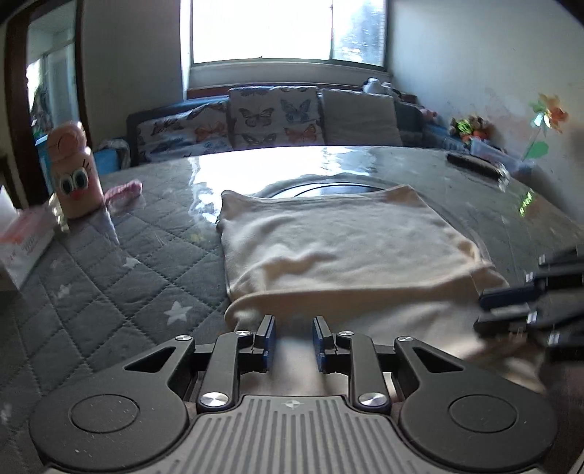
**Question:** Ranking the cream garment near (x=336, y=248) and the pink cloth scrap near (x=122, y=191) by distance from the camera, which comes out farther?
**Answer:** pink cloth scrap

